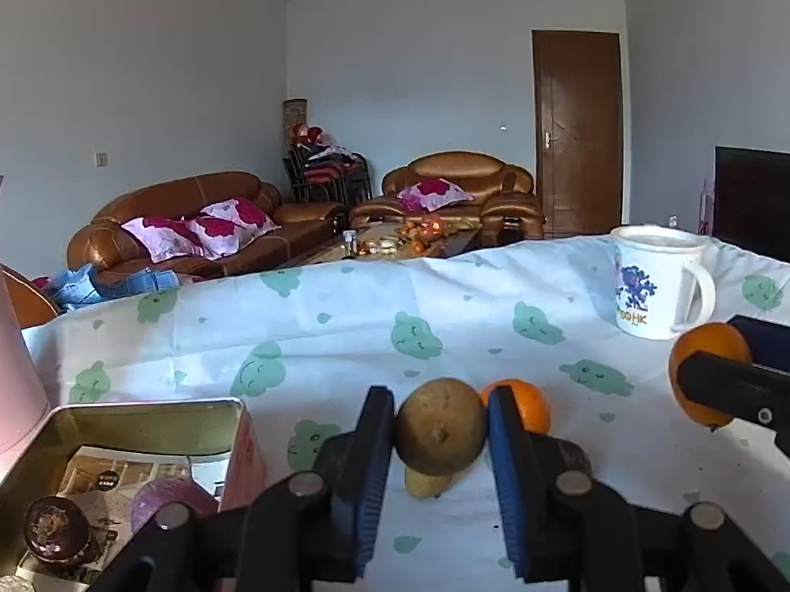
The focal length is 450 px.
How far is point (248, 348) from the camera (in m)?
0.369
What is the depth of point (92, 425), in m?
0.220
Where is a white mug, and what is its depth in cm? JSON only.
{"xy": [660, 270], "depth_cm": 37.1}
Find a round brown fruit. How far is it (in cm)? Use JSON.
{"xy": [438, 431], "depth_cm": 10.6}
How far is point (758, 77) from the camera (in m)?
1.612
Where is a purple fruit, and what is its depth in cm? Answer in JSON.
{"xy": [163, 490], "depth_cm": 15.4}
